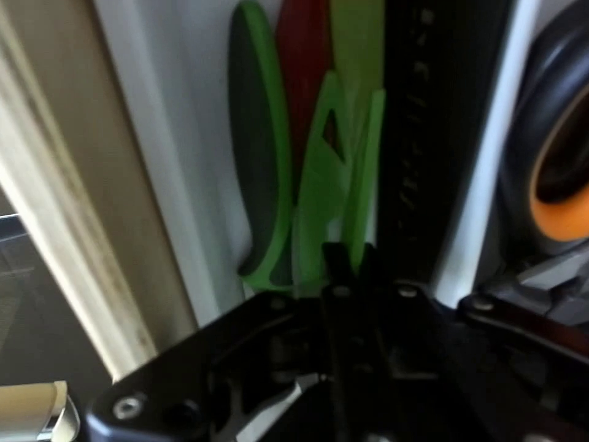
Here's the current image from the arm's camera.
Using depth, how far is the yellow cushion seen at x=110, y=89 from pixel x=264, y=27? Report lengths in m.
Not in view.
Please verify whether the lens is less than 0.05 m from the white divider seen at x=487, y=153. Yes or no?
No.
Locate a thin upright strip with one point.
x=362, y=189
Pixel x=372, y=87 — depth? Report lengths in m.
0.143
